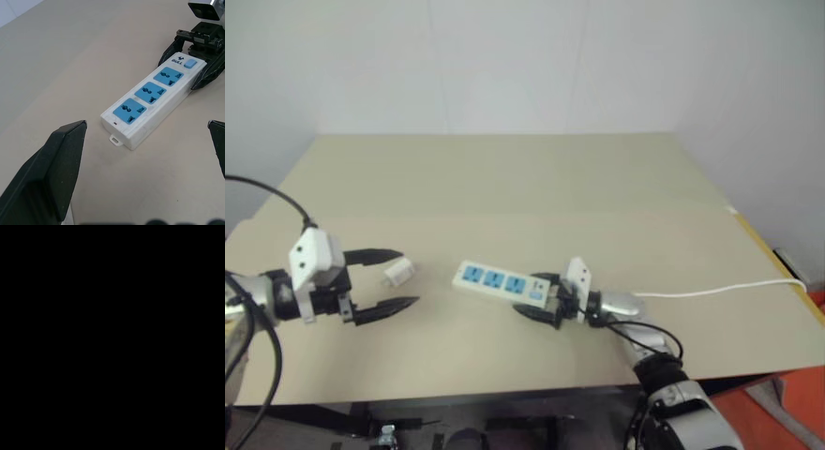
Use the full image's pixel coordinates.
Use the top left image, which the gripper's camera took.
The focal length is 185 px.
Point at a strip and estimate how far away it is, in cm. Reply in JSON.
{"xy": [153, 96], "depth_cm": 25.6}
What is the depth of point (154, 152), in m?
0.235
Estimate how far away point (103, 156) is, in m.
0.243
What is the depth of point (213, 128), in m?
0.096
